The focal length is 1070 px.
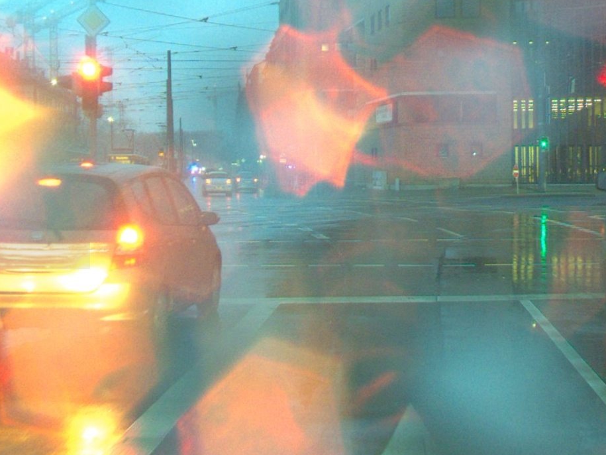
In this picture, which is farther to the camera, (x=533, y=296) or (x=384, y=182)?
(x=384, y=182)

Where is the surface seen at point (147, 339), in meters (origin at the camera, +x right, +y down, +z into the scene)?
(-1.20, 0.83, 8.63)

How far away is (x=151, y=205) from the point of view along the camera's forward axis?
337 inches

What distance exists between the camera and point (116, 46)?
19237 millimetres

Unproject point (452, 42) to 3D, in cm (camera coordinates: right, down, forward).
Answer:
(1038, -1231, 7401)

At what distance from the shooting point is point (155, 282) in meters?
8.62

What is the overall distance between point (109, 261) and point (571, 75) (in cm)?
4414

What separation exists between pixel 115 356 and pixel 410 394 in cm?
252

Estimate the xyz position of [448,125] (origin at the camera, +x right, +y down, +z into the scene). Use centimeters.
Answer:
(1019, -677, 7437)

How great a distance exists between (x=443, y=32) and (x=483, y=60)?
11.0 feet

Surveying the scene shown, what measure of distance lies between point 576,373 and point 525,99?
6797 centimetres

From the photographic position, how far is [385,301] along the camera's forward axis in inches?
488

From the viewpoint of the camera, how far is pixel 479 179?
74234 millimetres

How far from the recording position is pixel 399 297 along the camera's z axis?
40.7 feet

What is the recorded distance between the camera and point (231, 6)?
19283 millimetres

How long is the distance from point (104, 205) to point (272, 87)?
11227mm

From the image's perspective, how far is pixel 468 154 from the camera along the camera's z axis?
244 feet

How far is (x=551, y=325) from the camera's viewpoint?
1012 centimetres

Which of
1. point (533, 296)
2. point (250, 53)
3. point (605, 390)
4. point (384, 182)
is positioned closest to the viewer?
point (605, 390)

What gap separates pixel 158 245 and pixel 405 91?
221ft

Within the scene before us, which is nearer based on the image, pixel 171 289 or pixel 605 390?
pixel 605 390

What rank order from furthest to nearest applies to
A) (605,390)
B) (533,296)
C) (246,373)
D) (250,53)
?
1. (250,53)
2. (533,296)
3. (246,373)
4. (605,390)

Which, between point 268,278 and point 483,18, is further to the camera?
point 483,18
